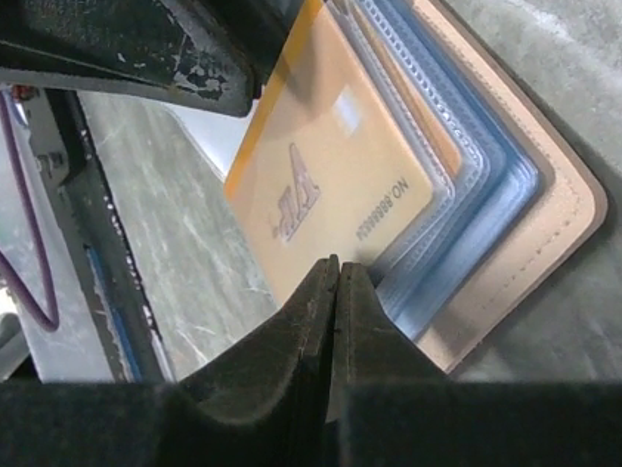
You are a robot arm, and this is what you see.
Tell me: the spot at pixel [362, 157] or the spot at pixel [133, 152], which is nearer the camera? The nearer one is the spot at pixel [362, 157].
Tell me: the spot at pixel [183, 370] or the spot at pixel [519, 37], which is nearer the camera? The nearer one is the spot at pixel [519, 37].
Tell me: the spot at pixel [167, 336] or the spot at pixel [123, 98], which is nearer the camera? The nearer one is the spot at pixel [123, 98].
At what distance from the camera does the spot at pixel [395, 61] appear? Roughly is fine. Its depth is about 13 cm.
Calculate the distance from the spot at pixel [133, 152] to the spot at pixel [395, 61]. Roughly is fine. That's roughly 20 cm.
How long would a straight line from the spot at pixel [183, 370] to the spot at pixel [362, 157] be? Roughly is fine. roughly 23 cm
